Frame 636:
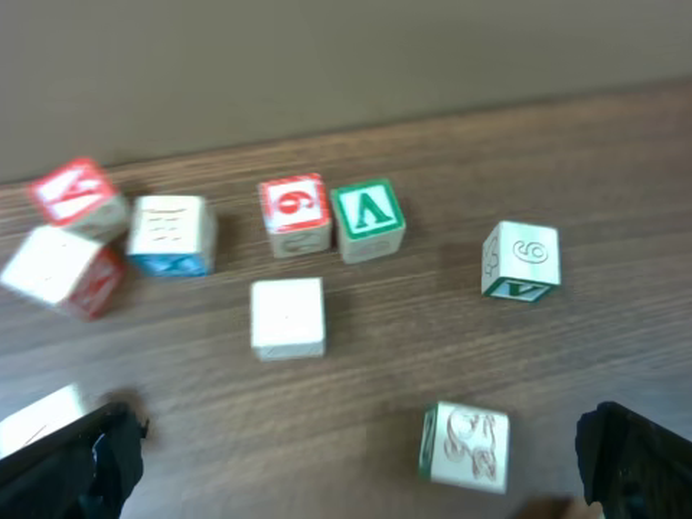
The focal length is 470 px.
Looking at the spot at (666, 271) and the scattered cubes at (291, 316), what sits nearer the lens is the scattered cubes at (291, 316).
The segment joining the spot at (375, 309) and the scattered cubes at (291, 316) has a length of 5 cm.
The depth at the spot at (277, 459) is 22 cm.
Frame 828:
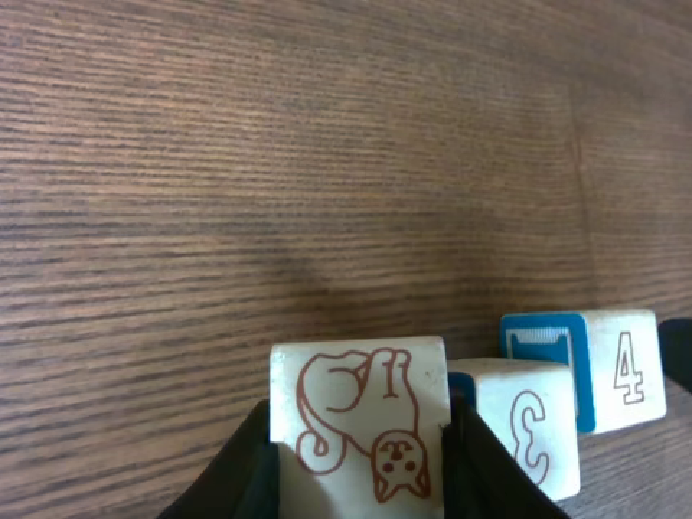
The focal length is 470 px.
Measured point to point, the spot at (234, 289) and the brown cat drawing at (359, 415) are 4 cm apart.
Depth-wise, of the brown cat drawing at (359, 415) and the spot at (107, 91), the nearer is the brown cat drawing at (359, 415).
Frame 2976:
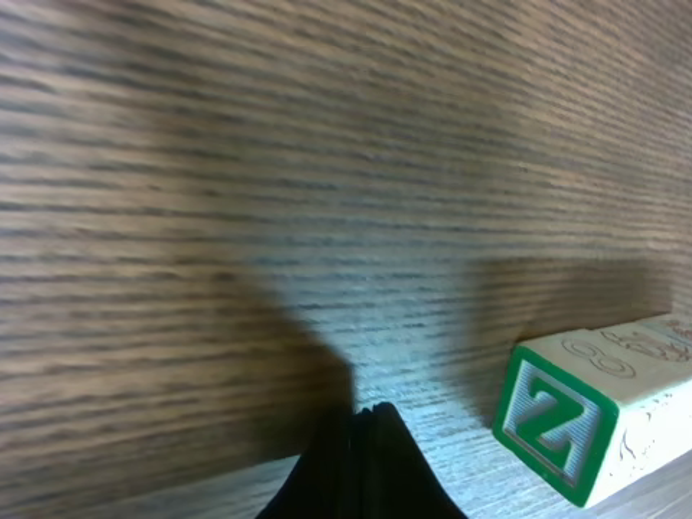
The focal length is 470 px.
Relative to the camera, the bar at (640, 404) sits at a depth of 10 cm.
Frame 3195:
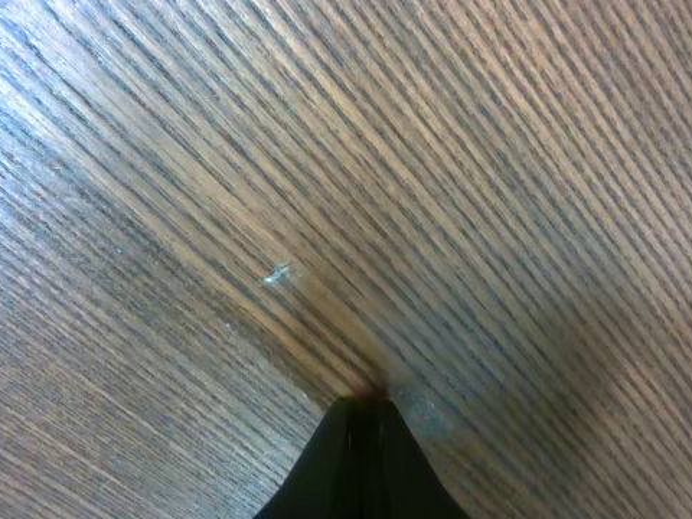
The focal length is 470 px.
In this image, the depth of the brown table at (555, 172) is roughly 8 cm.
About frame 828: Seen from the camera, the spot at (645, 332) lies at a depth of 12 cm.
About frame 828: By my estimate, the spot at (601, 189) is 17 cm from the camera.
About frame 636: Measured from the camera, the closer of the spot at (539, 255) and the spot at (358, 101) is the spot at (539, 255).
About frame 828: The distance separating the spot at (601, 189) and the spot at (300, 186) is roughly 12 cm.
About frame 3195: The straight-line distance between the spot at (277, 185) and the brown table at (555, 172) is 5 cm.
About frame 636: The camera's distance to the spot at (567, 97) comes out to 31 cm.
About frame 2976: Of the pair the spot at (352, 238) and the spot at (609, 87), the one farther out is the spot at (609, 87).
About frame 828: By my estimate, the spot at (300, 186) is 12 cm from the camera.
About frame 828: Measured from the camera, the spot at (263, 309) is 11 cm away.
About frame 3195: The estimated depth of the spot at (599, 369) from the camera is 10 cm.
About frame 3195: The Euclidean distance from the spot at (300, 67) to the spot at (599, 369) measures 9 cm.
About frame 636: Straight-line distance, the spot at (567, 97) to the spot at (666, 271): 13 cm.
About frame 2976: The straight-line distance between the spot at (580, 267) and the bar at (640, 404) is 4 cm.
